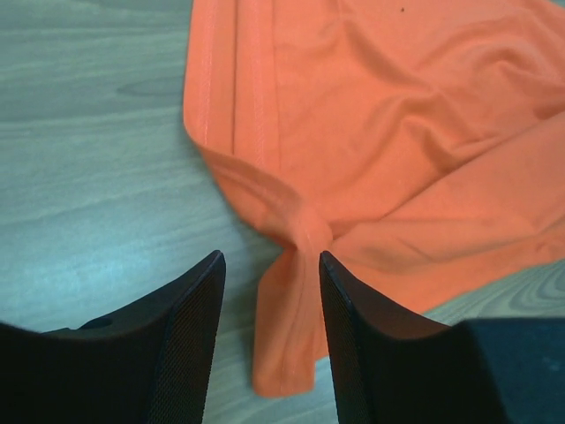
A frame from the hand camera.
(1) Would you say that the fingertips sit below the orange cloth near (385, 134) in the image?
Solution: Yes.
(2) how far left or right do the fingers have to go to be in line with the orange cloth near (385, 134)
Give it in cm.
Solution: 8.2cm right.
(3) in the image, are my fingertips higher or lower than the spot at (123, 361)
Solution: Higher.
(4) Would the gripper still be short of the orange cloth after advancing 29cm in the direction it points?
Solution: No.
